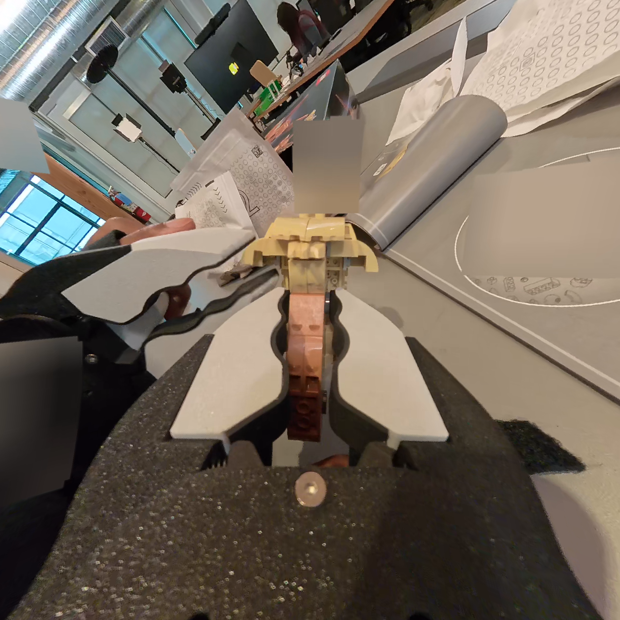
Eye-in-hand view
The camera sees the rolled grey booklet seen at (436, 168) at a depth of 19.7 cm.
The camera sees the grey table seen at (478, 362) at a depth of 13.7 cm.
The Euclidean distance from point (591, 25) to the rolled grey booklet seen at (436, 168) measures 12.3 cm.
